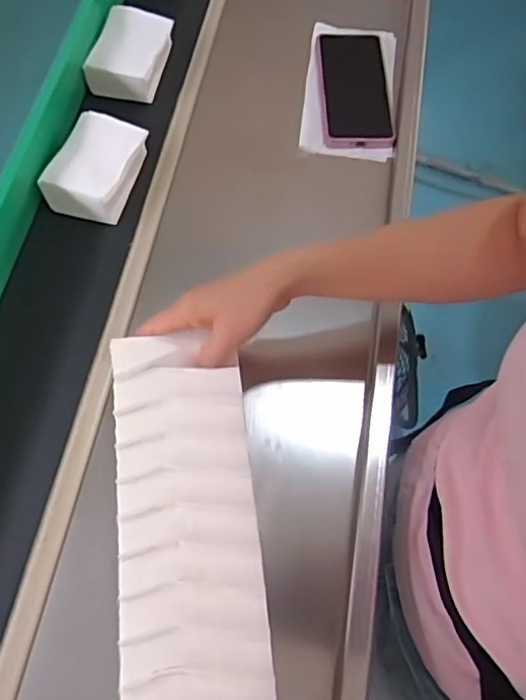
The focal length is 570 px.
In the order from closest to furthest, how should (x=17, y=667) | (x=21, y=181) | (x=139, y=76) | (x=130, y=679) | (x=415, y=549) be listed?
(x=130, y=679) → (x=17, y=667) → (x=415, y=549) → (x=21, y=181) → (x=139, y=76)

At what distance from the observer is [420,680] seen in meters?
0.533

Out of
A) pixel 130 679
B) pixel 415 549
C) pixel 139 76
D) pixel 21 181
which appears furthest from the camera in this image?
pixel 139 76

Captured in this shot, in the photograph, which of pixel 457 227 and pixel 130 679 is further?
pixel 457 227

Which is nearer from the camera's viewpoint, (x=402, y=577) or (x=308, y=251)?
(x=308, y=251)

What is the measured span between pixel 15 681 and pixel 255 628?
0.193 m

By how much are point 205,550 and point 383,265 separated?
245 mm

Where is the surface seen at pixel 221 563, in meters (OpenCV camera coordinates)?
(-0.028, 0.146, 0.386)

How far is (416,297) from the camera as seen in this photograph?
0.451 meters

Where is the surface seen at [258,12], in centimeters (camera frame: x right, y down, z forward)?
(-0.6, -46.5, 80.1)

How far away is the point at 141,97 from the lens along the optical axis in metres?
0.661

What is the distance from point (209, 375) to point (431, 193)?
4.800 ft

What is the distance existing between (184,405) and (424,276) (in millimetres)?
208

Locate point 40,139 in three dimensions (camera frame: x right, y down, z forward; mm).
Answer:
(-224, -212, 582)

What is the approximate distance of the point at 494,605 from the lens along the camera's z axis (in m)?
0.366

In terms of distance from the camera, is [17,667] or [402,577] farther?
[402,577]

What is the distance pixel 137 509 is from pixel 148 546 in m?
0.028

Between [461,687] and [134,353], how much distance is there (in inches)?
14.46

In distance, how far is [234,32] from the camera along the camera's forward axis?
2.660ft

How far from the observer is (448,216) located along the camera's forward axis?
43.2 cm

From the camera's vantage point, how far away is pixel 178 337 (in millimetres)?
459

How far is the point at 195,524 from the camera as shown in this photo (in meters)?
0.396

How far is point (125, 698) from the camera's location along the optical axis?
13.73 inches
